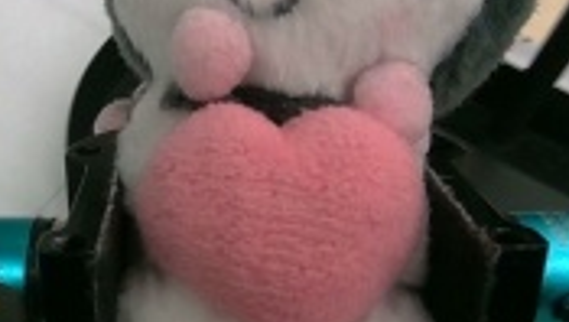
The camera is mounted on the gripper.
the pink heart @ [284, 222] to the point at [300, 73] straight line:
1.7 centimetres
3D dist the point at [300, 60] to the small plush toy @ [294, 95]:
0.4 centimetres
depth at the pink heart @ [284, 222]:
7.3 centimetres
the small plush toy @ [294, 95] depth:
8.0 centimetres
